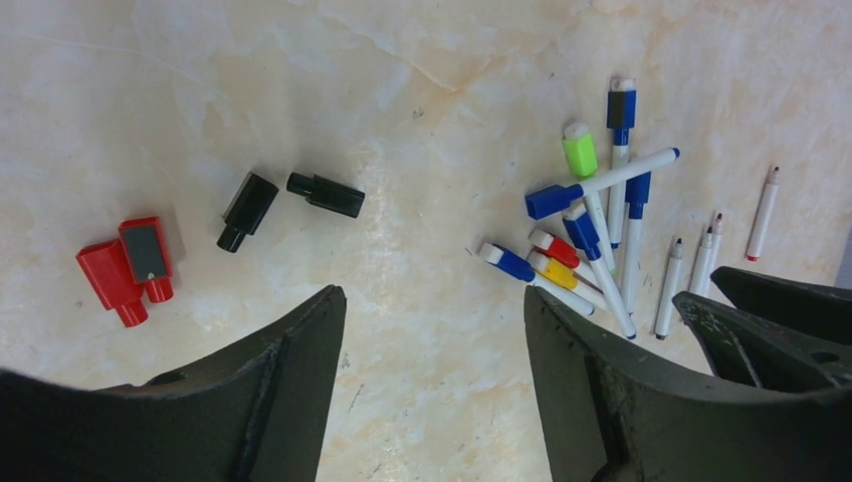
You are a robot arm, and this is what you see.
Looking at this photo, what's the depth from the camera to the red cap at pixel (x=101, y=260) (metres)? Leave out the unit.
0.159

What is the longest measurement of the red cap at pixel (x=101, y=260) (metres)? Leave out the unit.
0.035

